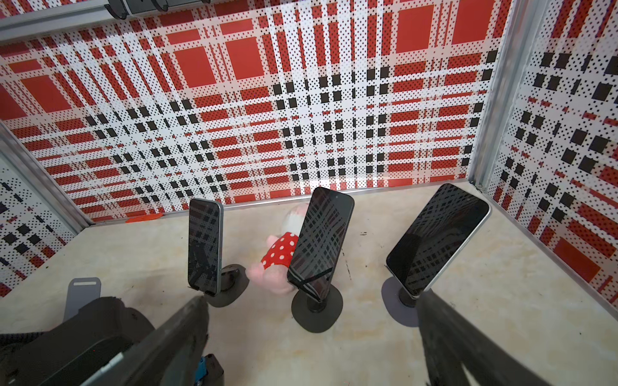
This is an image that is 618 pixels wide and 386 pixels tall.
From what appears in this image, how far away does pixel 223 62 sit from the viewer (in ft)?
1.57

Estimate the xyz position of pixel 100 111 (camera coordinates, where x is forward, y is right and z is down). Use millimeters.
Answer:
(529, -522, -177)

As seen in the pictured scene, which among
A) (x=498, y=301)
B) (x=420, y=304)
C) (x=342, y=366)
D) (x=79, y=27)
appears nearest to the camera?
(x=420, y=304)

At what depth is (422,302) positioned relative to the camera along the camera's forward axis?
91 mm

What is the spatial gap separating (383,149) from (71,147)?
2.755 feet

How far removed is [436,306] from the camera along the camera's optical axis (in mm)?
82

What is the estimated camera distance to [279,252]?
1.244 ft

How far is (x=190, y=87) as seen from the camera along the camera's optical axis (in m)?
0.51

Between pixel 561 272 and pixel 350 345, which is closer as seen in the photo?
pixel 350 345

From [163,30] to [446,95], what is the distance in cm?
63.6

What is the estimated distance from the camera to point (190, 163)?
61.8 cm

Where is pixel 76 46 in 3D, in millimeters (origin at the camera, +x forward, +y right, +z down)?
(454, -499, -280)

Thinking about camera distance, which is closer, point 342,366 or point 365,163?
point 342,366

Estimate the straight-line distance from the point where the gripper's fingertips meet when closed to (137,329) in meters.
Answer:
0.15

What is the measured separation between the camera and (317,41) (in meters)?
0.46

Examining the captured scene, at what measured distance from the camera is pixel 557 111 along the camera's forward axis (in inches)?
15.46

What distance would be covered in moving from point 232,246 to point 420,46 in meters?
0.59

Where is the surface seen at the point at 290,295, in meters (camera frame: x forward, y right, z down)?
(0.384, -0.040, 0.179)

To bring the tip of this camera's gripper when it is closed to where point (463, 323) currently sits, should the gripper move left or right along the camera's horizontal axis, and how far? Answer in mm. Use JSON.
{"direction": "right", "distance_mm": 52}

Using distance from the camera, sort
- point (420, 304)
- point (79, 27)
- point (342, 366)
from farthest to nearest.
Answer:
1. point (79, 27)
2. point (342, 366)
3. point (420, 304)

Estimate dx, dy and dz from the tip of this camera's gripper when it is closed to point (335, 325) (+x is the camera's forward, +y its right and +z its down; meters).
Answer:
(0.239, 0.036, 0.149)

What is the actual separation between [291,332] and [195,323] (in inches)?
11.70

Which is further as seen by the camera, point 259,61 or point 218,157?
point 218,157

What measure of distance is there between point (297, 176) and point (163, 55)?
41.1cm

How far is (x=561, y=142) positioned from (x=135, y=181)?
3.327 ft

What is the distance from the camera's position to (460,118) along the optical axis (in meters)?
0.54

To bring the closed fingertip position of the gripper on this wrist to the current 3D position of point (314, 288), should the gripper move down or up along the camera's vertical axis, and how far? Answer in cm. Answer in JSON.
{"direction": "down", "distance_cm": 8.3}
